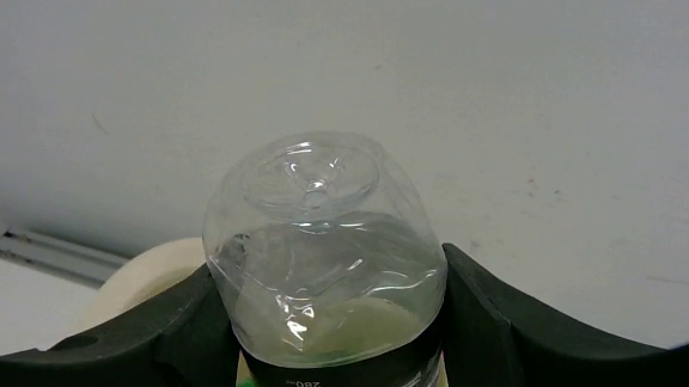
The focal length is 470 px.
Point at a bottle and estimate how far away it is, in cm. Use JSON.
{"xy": [358, 370], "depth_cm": 10.3}
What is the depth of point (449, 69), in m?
0.307
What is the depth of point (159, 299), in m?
0.099
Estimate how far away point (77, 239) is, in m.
0.689
